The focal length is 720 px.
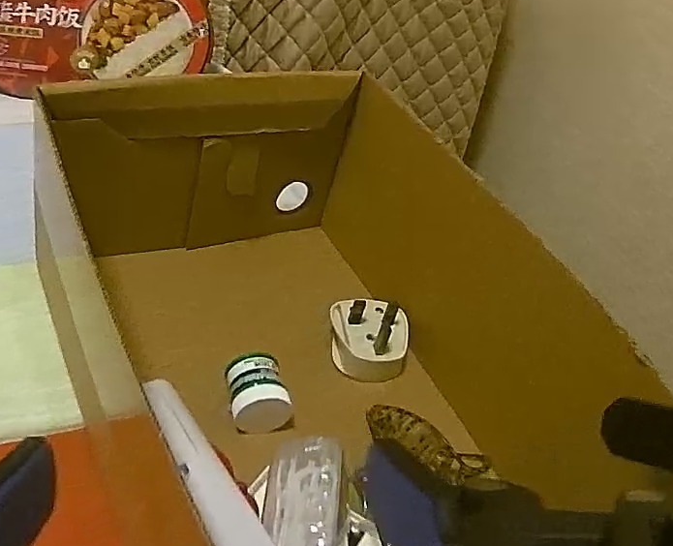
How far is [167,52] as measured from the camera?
0.58 meters

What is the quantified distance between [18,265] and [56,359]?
8.4cm

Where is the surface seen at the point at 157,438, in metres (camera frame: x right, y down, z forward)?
(-0.055, 0.052, 0.215)

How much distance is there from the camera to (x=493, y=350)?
1.310 ft

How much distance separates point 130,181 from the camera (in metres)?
0.43

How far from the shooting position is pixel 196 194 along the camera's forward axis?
45.4cm

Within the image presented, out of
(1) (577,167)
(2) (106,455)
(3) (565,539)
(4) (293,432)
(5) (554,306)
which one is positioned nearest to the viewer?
(3) (565,539)

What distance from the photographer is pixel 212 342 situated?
0.43 meters

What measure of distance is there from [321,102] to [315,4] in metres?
0.33

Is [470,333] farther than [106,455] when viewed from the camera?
Yes

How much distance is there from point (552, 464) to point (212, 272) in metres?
0.25

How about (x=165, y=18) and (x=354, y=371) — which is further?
(x=165, y=18)

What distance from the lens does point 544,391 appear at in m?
0.37

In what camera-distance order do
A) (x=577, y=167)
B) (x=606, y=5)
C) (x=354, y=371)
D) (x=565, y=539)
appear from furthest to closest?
1. (x=577, y=167)
2. (x=606, y=5)
3. (x=354, y=371)
4. (x=565, y=539)

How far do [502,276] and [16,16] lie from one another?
450 millimetres

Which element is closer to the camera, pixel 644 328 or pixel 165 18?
pixel 165 18

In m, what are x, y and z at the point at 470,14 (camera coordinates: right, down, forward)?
(0.172, -0.315, 0.842)

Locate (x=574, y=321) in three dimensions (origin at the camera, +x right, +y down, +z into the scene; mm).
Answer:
(119, 24, 344)

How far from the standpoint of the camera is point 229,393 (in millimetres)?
381

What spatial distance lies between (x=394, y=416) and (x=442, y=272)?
90mm

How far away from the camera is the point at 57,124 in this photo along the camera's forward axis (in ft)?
1.23

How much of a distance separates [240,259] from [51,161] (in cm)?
18.9

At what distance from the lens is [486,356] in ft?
1.33
